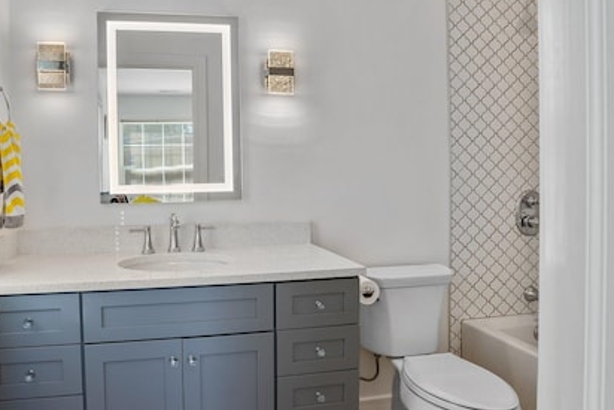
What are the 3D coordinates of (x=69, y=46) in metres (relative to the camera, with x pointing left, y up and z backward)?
(1.03, 0.68, -1.90)

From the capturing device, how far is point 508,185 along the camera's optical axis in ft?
8.76

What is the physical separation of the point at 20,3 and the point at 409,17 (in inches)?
71.5

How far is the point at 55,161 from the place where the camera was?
1916 mm

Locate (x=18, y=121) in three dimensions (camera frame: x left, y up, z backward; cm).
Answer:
(122, 35, -185)

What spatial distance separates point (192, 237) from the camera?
6.91ft

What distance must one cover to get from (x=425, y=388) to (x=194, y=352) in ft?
2.90

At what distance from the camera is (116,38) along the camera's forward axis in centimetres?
197

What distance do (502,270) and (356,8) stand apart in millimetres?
1567

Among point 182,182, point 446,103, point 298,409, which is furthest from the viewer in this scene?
point 446,103

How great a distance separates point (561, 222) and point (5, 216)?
1772mm

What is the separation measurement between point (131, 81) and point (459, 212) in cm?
175

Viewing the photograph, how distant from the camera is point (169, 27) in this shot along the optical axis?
204 centimetres

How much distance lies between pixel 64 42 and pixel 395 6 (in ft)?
5.21

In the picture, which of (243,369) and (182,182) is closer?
(243,369)

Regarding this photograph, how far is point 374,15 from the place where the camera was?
93.3 inches

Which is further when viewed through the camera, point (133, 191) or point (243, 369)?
point (133, 191)

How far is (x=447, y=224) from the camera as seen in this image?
2566 millimetres

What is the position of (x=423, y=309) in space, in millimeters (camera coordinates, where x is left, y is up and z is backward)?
(-511, -464, -2259)

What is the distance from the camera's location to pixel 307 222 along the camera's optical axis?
90.3 inches

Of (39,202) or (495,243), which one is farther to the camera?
(495,243)

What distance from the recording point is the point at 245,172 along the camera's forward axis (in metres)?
2.20

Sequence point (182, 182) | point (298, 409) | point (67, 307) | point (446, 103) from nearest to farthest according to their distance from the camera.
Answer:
point (67, 307), point (298, 409), point (182, 182), point (446, 103)
